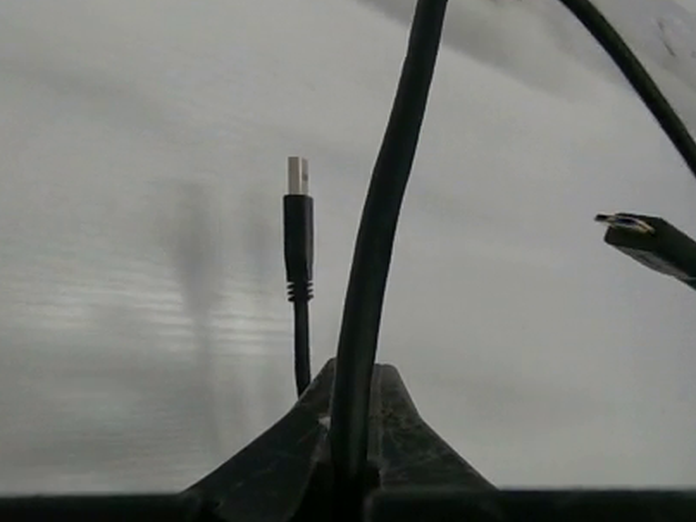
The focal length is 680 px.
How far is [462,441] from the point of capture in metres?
0.325

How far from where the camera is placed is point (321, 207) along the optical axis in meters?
0.289

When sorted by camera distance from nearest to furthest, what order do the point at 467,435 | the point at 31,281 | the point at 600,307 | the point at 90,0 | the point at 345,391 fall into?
the point at 345,391
the point at 31,281
the point at 90,0
the point at 467,435
the point at 600,307

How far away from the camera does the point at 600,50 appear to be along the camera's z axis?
450 millimetres

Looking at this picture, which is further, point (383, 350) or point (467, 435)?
point (467, 435)

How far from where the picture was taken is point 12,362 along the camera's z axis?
0.209 metres

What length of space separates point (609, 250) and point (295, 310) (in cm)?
25.8

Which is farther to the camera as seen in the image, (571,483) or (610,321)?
(610,321)

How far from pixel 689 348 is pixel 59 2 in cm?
45.9

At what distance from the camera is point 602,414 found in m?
0.404

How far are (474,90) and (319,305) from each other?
0.515 ft

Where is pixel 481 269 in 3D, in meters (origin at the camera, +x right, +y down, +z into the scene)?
(0.070, 0.005, 0.348)

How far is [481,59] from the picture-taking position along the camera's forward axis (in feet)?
1.211

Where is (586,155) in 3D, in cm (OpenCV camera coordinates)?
(15.2, -6.7, 42.5)

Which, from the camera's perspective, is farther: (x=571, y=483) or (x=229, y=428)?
(x=571, y=483)

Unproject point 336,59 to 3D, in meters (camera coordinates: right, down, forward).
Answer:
(-0.005, -0.089, 0.304)

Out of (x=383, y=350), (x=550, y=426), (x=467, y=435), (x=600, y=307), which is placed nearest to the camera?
(x=383, y=350)

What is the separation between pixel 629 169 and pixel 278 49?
11.15 inches

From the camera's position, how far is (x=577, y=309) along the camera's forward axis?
1.313 ft

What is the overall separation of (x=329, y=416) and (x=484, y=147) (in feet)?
0.922

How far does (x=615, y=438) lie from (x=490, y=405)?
12.5cm

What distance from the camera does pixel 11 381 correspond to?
208mm

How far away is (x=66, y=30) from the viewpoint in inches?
9.14
